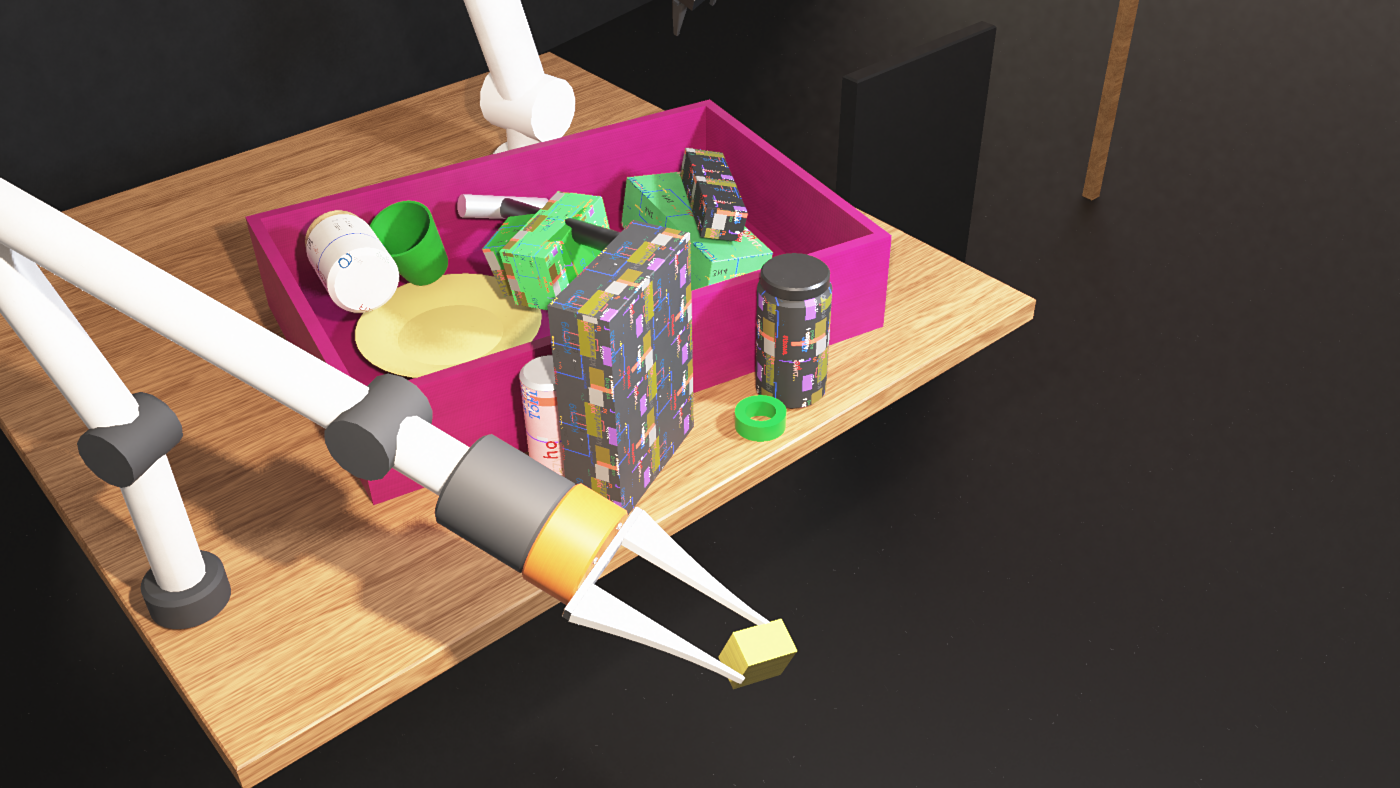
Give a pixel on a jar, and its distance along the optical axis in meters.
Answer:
(793,329), 1.266 meters

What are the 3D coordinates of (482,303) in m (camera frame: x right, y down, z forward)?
(-0.254, -0.106, 1.484)

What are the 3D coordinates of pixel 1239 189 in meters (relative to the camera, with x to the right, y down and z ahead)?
(1.512, -0.573, 3.567)

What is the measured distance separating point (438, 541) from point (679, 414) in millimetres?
264

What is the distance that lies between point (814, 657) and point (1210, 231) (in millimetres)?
1856

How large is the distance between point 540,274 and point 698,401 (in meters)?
0.217

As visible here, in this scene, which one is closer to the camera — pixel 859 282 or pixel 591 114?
pixel 859 282

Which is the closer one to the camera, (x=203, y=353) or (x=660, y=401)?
(x=203, y=353)

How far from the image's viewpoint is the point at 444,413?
1208 mm

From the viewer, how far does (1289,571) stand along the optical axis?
2400 mm

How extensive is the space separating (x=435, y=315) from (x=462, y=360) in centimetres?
9.9

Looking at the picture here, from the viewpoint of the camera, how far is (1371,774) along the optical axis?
2.043m

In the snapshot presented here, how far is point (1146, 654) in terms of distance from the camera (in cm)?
224.5

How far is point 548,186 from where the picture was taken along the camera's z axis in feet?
5.216

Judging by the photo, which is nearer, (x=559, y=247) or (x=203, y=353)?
(x=203, y=353)

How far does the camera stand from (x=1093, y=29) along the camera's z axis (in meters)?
4.493

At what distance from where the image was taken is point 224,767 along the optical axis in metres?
2.081

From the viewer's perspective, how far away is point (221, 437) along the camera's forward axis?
51.55 inches
